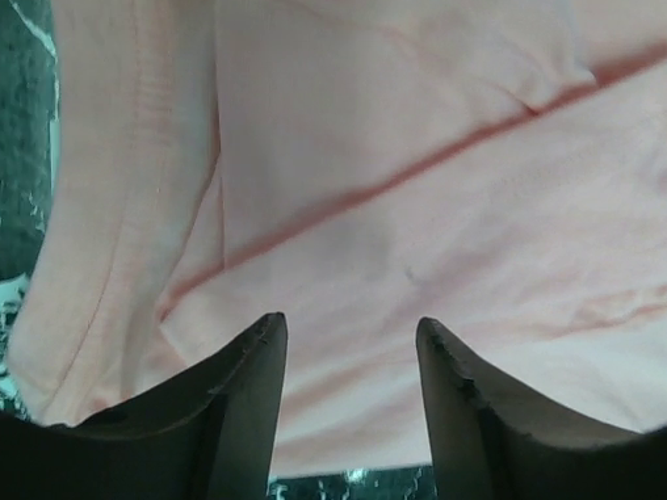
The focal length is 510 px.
Okay, how far behind the point at (447,396) does the point at (343,444) sit (inches)? Number only. -> 5.1
Okay, how far behind the point at (475,117) does the point at (562,332) sit (inches)? Number only. -> 2.3
Okay, how far behind the point at (632,181) does the point at (412,375) sit (inches)? Number only. -> 1.3
what is distance between the point at (343,444) and the point at (562,332)
[inches] Number only. -> 4.4
How far does the point at (475,117) sit from the point at (632,181) (inches)? Number only. -> 2.9
What's the distance to the point at (641,100) from the camera position (inches)? Number only. -> 6.7
Distance from the point at (447,396) to the point at (641,100) (inches)? Number only. -> 5.3
